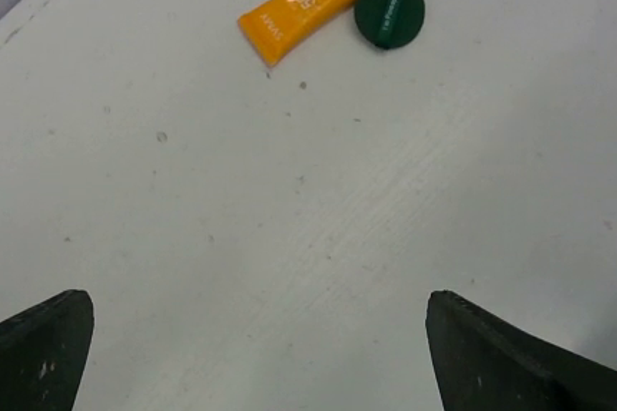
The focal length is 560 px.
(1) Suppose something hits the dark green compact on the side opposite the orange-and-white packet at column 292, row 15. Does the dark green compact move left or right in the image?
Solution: Left
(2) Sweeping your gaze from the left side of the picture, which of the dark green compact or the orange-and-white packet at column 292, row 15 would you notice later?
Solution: The dark green compact
